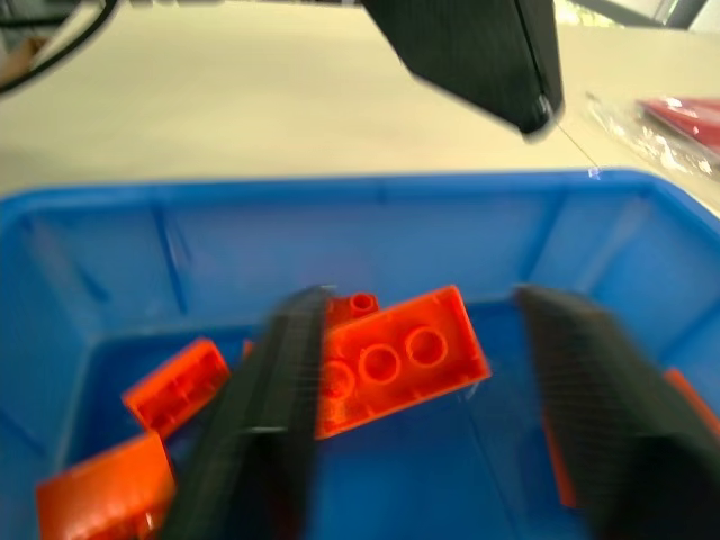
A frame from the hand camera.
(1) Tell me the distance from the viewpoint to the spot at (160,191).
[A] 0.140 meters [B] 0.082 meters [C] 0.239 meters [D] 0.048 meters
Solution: [A] 0.140 meters
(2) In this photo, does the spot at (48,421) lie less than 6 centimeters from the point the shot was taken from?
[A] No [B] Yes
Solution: [A] No
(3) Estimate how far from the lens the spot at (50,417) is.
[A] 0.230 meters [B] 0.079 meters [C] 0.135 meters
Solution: [C] 0.135 meters
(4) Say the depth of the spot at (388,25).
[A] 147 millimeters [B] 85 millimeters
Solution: [B] 85 millimeters
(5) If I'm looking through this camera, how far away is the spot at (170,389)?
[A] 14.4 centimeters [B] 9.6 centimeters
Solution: [A] 14.4 centimeters
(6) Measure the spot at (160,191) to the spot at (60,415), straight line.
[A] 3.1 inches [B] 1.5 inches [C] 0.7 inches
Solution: [A] 3.1 inches
